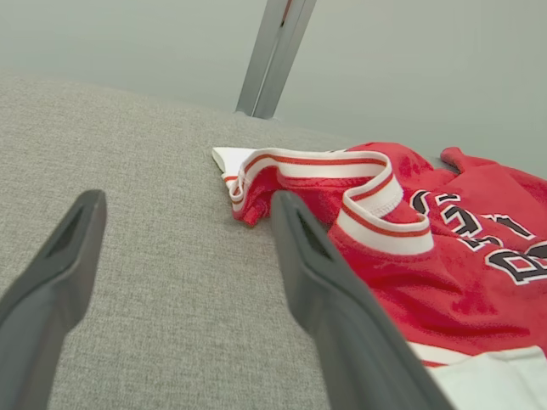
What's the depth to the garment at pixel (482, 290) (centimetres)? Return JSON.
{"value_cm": 27.9}
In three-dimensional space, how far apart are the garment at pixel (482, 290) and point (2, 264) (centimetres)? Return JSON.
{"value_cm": 27.5}
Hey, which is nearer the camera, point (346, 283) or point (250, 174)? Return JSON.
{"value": "point (346, 283)"}
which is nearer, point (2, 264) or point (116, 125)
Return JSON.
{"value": "point (2, 264)"}
